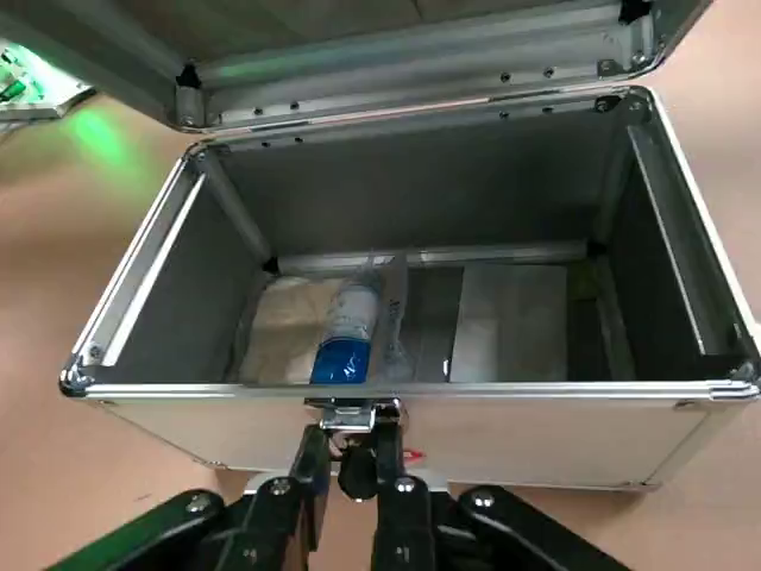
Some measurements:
Query: What's the distance from the claw tips to the case at [477, 137], in m? Just the number.
Result: 0.173
